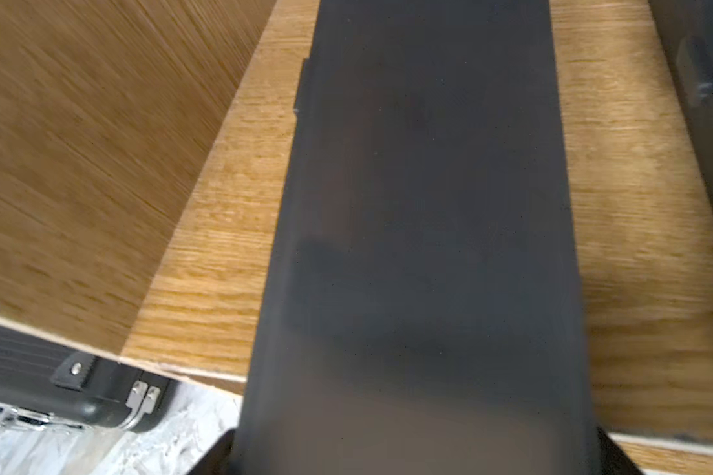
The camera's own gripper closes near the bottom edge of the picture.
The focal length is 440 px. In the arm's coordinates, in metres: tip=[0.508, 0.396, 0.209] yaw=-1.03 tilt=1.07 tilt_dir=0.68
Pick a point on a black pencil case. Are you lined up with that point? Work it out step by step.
Black pencil case: pixel (430, 154)
Going straight down, the gripper lands at: (419, 451)
Gap right in the picture ≈ 0.010 m
Gap up in the picture ≈ 0.055 m
Picture right, in the arm's axes = (cos(yaw), sin(yaw)) = (cos(-1.03), sin(-1.03)) = (0.515, -0.857)
Picture up, in the arm's axes = (-sin(yaw), cos(yaw)) = (0.857, 0.515)
Move = gap right × picture right + gap up × picture up = 0.010 × (0.515, -0.857) + 0.055 × (0.857, 0.515) = (0.052, 0.020) m
Target = tip + move = (0.508, 0.396) + (0.052, 0.020) = (0.560, 0.416) m
Distance to move = √(0.052² + 0.020²) = 0.056 m
Lined up (within 0.02 m)? 0.056 ≥ 0.02, so no
